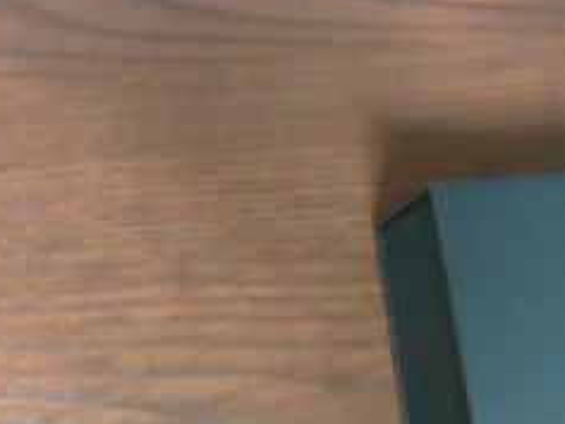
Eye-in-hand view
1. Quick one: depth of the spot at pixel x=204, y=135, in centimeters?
44.0 cm from the camera.
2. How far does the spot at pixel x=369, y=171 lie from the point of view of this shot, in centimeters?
The camera is 45.4 cm from the spot at pixel x=369, y=171.
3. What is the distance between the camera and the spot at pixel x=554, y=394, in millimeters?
351 mm, roughly.
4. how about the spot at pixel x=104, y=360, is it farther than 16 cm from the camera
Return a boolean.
True
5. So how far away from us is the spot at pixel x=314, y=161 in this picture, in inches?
About 17.7 in.
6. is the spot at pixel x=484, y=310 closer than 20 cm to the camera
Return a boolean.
False
